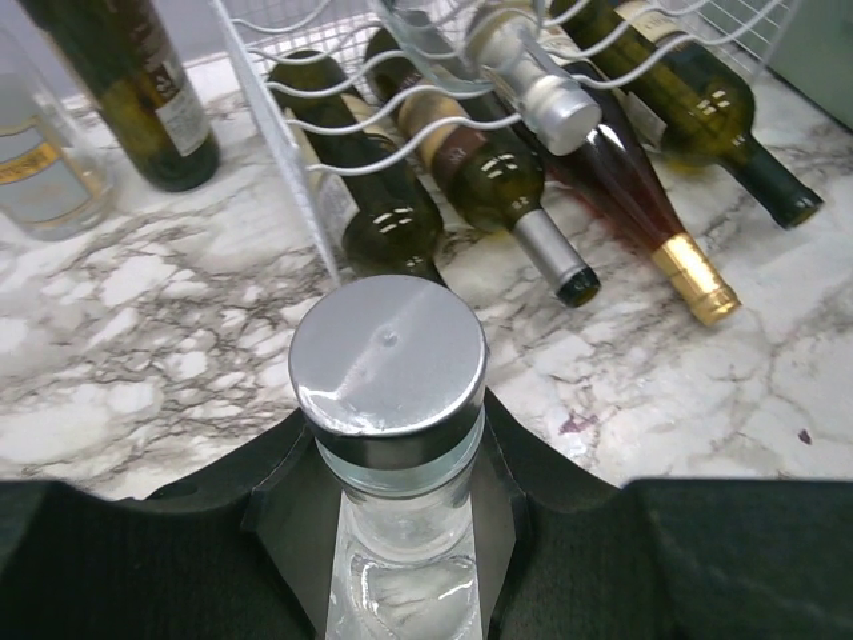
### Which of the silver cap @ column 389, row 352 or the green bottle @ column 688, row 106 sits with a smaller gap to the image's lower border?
The silver cap

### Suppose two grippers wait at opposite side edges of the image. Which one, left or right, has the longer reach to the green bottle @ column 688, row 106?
Left

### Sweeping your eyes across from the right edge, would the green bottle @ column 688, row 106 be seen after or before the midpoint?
Before

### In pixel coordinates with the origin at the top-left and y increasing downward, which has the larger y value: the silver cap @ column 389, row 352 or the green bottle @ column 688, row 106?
The silver cap

